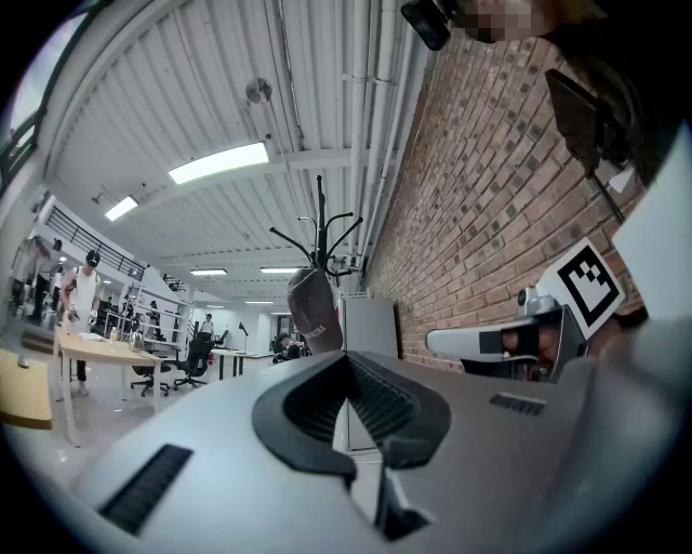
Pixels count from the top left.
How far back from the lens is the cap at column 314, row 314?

Approx. 0.439 meters.

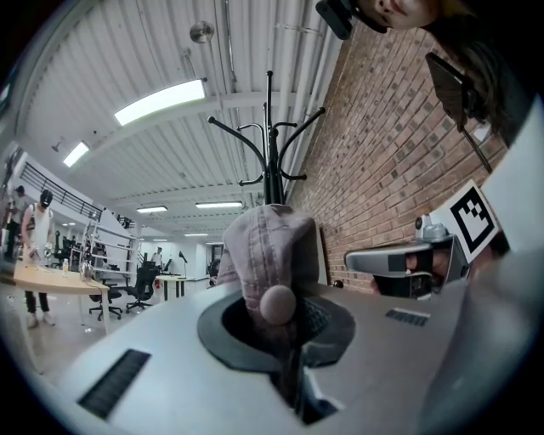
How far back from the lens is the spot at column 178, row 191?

Approx. 2.994 meters.

